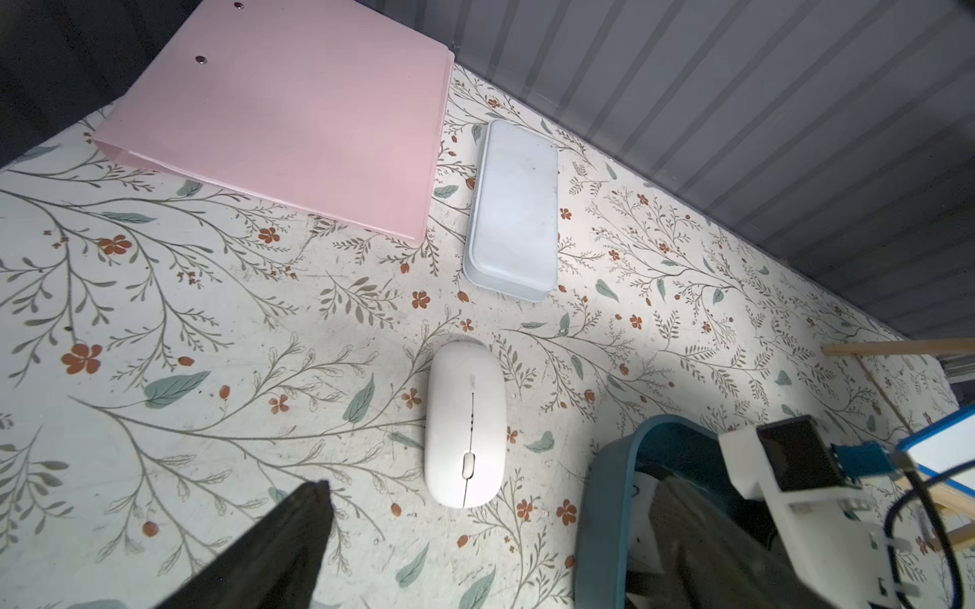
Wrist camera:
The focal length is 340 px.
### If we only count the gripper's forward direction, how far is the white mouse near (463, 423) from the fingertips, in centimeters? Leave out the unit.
11.3

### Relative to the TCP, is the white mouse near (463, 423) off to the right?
no

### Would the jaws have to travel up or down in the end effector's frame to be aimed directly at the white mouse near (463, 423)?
down

